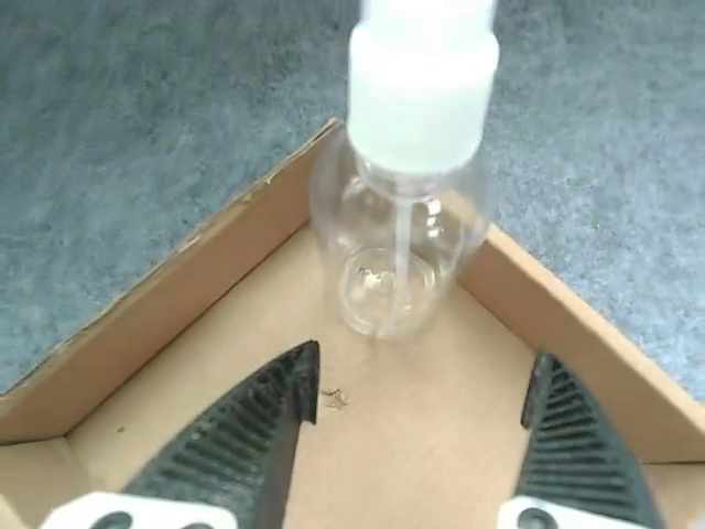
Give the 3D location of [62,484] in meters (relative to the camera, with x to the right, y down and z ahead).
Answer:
(-0.093, 0.067, 0.153)

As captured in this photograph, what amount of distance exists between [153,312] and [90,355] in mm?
21

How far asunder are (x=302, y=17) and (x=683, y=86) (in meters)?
0.17

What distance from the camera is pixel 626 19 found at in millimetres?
228

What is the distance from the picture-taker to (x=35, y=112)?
0.21 metres

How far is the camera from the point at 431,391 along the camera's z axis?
0.575ft

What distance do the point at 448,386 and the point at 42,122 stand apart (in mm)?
195

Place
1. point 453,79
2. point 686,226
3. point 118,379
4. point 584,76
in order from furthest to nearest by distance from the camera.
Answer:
point 584,76 → point 686,226 → point 118,379 → point 453,79

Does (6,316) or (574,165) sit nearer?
(6,316)

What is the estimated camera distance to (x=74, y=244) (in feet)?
0.63

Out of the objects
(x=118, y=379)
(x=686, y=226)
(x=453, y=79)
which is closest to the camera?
(x=453, y=79)

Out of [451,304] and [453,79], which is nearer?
[453,79]

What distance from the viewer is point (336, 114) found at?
0.21 meters

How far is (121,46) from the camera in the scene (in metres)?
0.22

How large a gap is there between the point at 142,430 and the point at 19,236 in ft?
0.30

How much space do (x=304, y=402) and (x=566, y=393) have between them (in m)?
0.06

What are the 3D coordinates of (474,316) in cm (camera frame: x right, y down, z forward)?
(4.0, 1.9, 18.3)

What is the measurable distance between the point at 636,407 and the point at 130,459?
163 mm

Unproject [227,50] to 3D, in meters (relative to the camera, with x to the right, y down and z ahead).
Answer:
(-0.060, -0.094, 0.218)

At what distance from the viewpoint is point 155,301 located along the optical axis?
15.4cm

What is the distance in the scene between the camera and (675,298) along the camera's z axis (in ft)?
0.62

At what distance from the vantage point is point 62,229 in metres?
0.19
